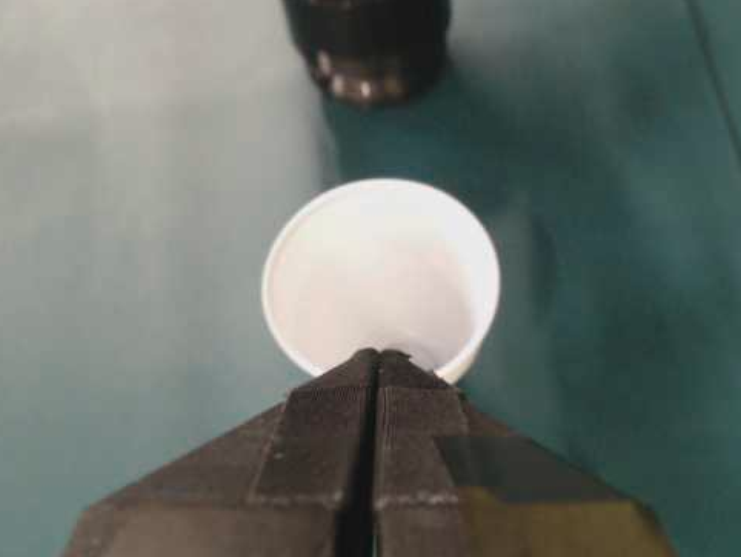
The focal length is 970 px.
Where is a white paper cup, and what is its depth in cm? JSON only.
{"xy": [378, 276], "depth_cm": 36.9}
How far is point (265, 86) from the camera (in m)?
0.447
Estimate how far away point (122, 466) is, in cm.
37.1
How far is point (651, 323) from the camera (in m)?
0.378
